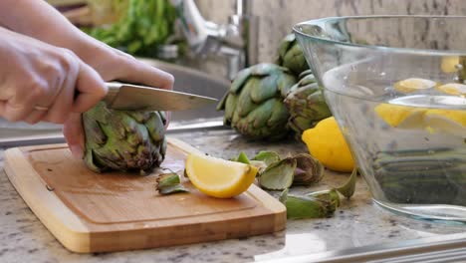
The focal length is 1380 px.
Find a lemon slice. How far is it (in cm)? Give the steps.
Pixel: (219, 175)
Edge pixels: (186, 169), (253, 181)
Size in pixels = sqrt((253 - 186)**2 + (181 - 169)**2) = 68 px
Actual size ~ 7.6 cm
Depth = focal length * actual size / size in pixels = 1380 * 7.6 / 68 = 154.2 cm
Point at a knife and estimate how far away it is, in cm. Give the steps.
Pixel: (151, 98)
Edge pixels: (107, 95), (215, 102)
Size in pixels = sqrt((215 - 107)**2 + (102 - 95)**2) = 108 px
Actual size ~ 12.9 cm
Depth = focal length * actual size / size in pixels = 1380 * 12.9 / 108 = 164.8 cm
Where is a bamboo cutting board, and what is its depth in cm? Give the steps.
Pixel: (130, 204)
Edge pixels: (13, 184), (284, 226)
Size in pixels = sqrt((284 - 13)**2 + (226 - 184)**2) = 274 px
Actual size ~ 29.9 cm
Depth = focal length * actual size / size in pixels = 1380 * 29.9 / 274 = 150.6 cm
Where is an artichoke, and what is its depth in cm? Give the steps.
Pixel: (123, 138)
Edge pixels: (86, 136), (165, 141)
Size in pixels = sqrt((165 - 86)**2 + (141 - 136)**2) = 79 px
Actual size ~ 9.6 cm
Depth = focal length * actual size / size in pixels = 1380 * 9.6 / 79 = 167.7 cm
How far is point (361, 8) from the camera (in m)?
2.05
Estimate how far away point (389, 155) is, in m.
1.52
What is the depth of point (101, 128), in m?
1.66
